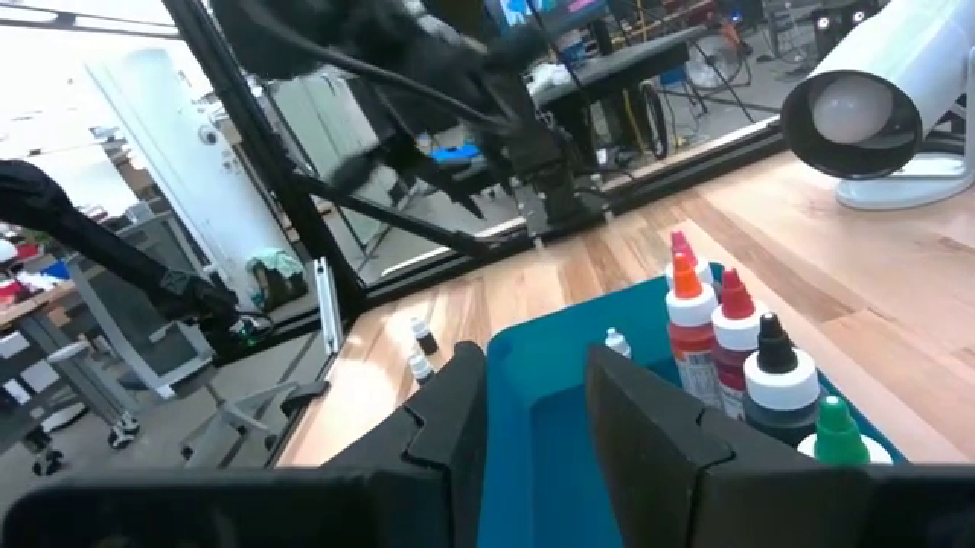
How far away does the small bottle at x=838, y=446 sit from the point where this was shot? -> Roughly 15.7 centimetres.
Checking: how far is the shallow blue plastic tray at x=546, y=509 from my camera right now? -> Roughly 31.7 centimetres.
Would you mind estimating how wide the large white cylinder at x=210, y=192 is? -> Roughly 63.5 centimetres.
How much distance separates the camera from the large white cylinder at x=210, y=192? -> Roughly 386.5 centimetres.
